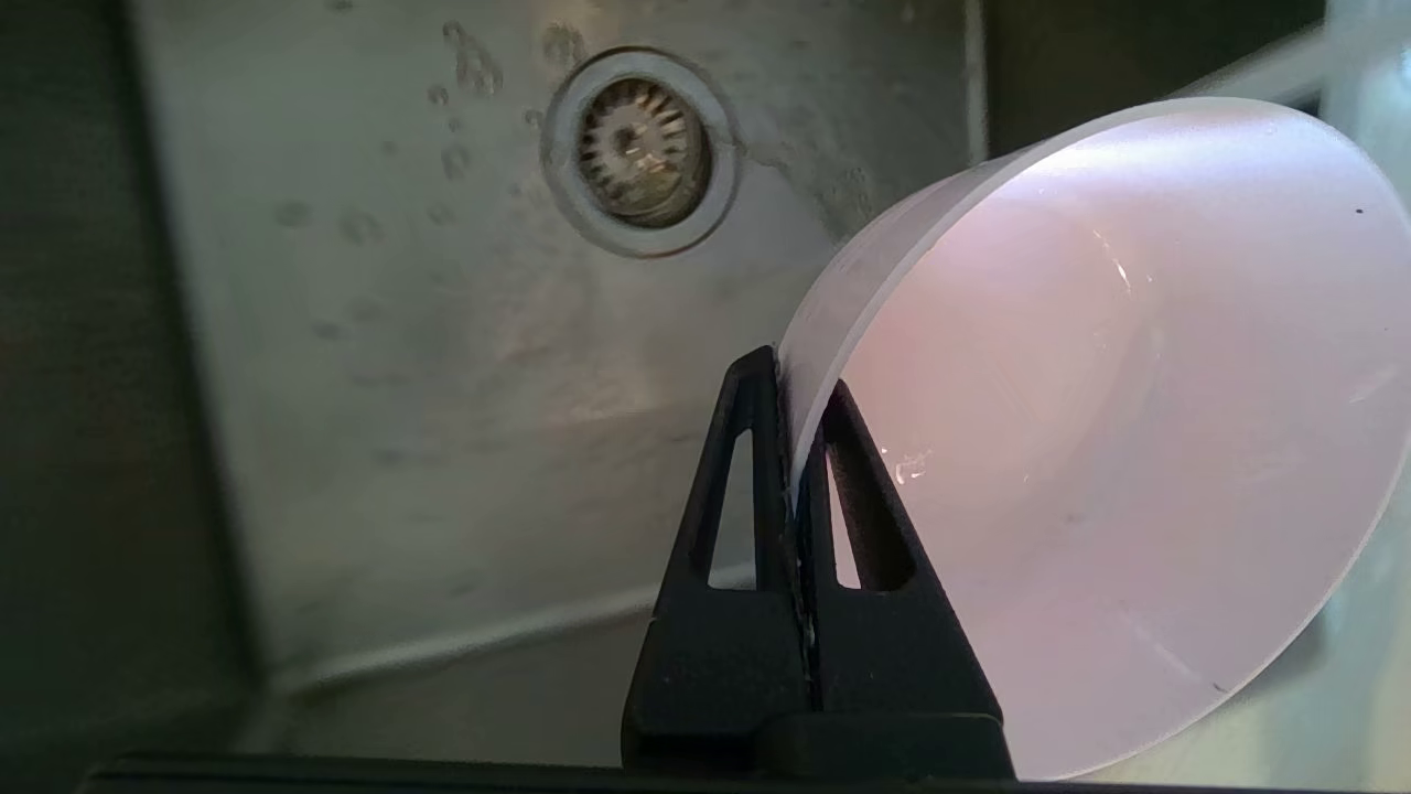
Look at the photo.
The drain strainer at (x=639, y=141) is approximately 11cm in width.
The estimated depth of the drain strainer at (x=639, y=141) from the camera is 39cm.
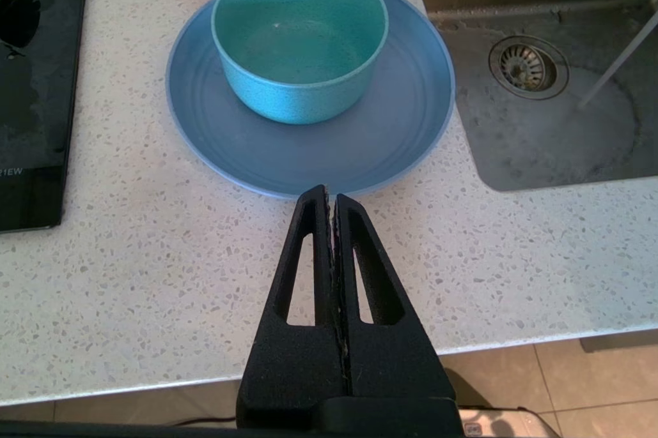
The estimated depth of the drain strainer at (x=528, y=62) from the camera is 34cm.
